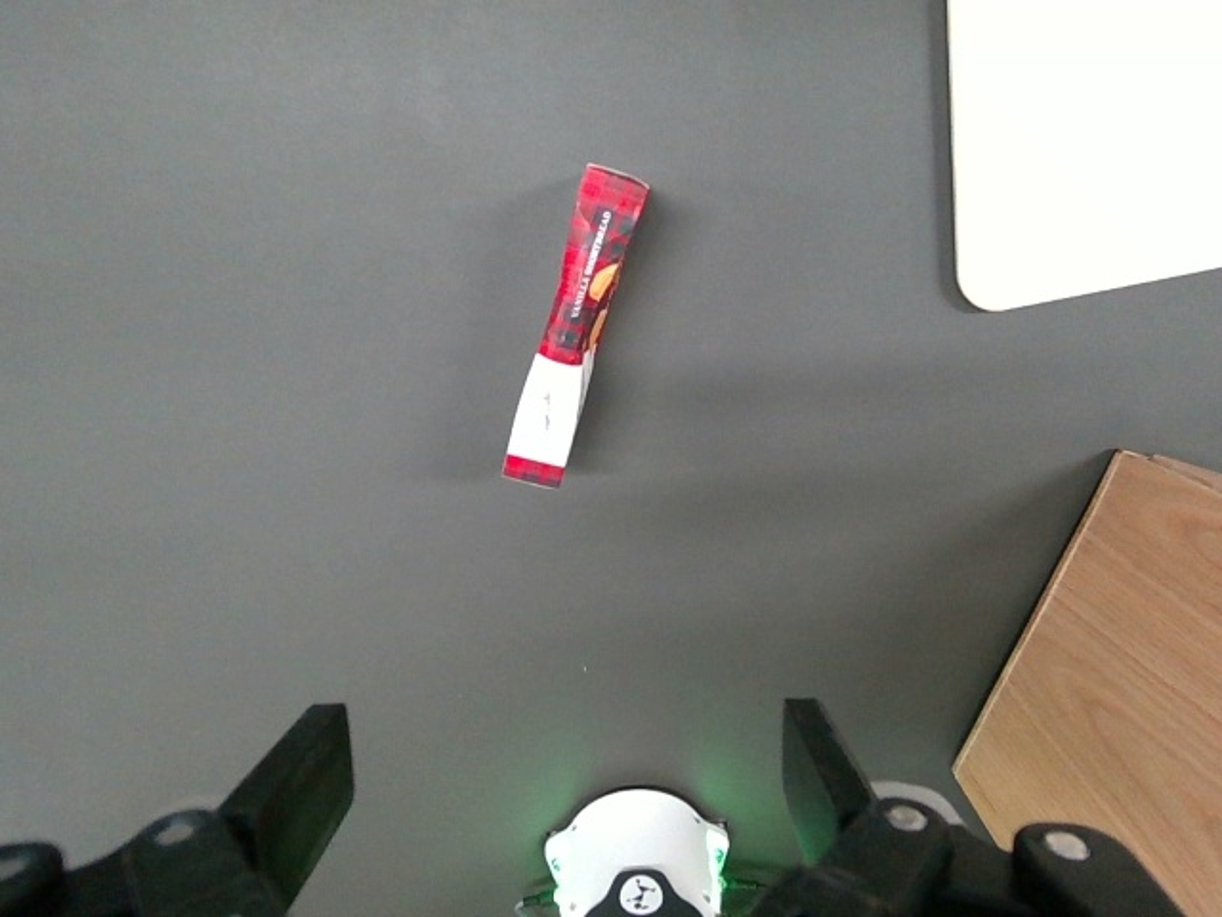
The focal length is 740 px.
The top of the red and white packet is 11.2 cm above the table.
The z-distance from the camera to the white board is 53.6 cm.
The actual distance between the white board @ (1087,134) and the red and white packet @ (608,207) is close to 36.9 cm.
